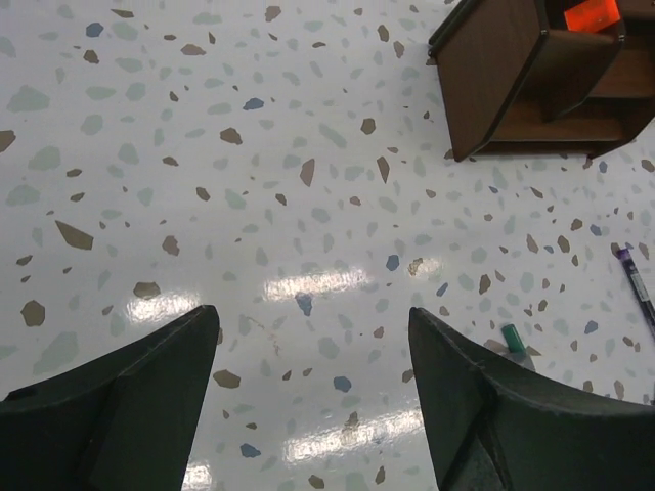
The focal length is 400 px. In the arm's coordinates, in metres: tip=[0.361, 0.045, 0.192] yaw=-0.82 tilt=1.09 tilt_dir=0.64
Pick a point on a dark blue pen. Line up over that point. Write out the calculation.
Dark blue pen: pixel (624, 256)
Where the gripper would land: (270, 331)
Gap right in the picture ≈ 0.380 m
Gap up in the picture ≈ 0.085 m
Picture right, in the arm's axes = (cos(yaw), sin(yaw)) = (cos(-0.82), sin(-0.82)) = (0.682, -0.731)
Picture up, in the arm's axes = (-sin(yaw), cos(yaw)) = (0.731, 0.682)
Move = gap right × picture right + gap up × picture up = 0.380 × (0.682, -0.731) + 0.085 × (0.731, 0.682) = (0.321, -0.220) m
Goal = tip + move = (0.361, 0.045) + (0.321, -0.220) = (0.682, -0.175) m
Distance to move = √(0.321² + (-0.220)²) = 0.389 m
Lined up before the move (within 0.02 m)? 0.389 ≥ 0.02, so no
